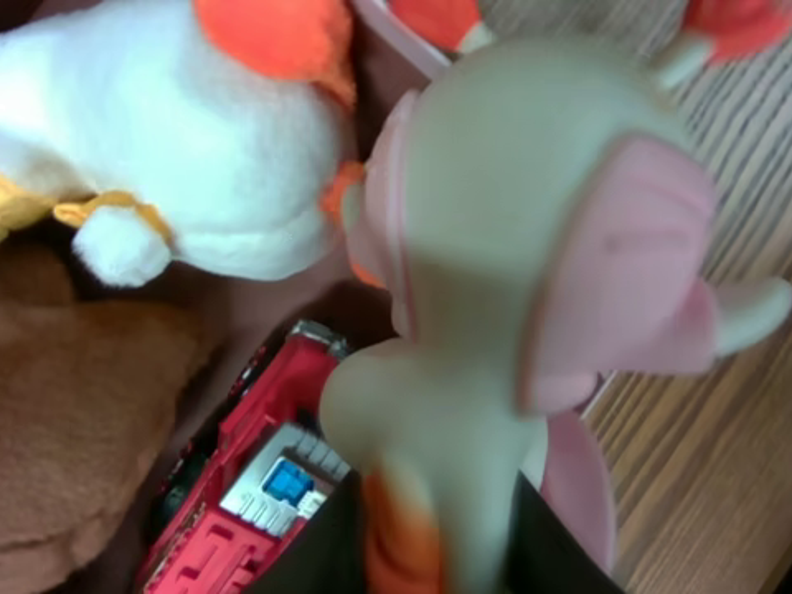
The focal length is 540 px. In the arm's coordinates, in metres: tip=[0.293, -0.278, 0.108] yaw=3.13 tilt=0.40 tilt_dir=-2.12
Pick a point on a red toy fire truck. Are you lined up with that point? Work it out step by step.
Red toy fire truck: at (258, 472)
Going straight down, the gripper lands at: (434, 487)
Gap right in the image ≈ -0.038 m
Gap up in the image ≈ -0.024 m (measured in the arm's xy plane; from this camera angle, the point appears above the landing spot)
Image right, in the arm's axes = (cos(yaw), sin(yaw)) = (cos(3.13), sin(3.13)) = (-1.000, 0.012)
Image up, in the arm's axes = (-sin(yaw), cos(yaw)) = (-0.012, -1.000)
Move = gap right · image right + gap up · image up = -0.038 · (-1.000, 0.012) + (-0.024) · (-0.012, -1.000) = (0.038, 0.024) m
Goal = tip + move = (0.293, -0.278) + (0.038, 0.024) = (0.331, -0.254) m
Length of the move = √(0.038² + 0.024²) = 0.045 m
Lined up (within 0.02 m)? 0.045 ≥ 0.02, so no
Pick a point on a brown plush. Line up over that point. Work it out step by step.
Brown plush: at (51, 377)
Going straight down, the gripper lands at: (434, 487)
Gap right in the image ≈ -0.084 m
Gap up in the image ≈ 0.010 m
Image right, in the arm's axes = (cos(yaw), sin(yaw)) = (cos(3.13), sin(3.13)) = (-1.000, 0.012)
Image up, in the arm's axes = (-sin(yaw), cos(yaw)) = (-0.012, -1.000)
Move = gap right · image right + gap up · image up = -0.084 · (-1.000, 0.012) + 0.010 · (-0.012, -1.000) = (0.084, -0.011) m
Goal = tip + move = (0.293, -0.278) + (0.084, -0.011) = (0.377, -0.289) m
Length of the move = √(0.084² + (-0.011)²) = 0.085 m
Lined up before the move (within 0.02 m)? 0.085 ≥ 0.02, so no
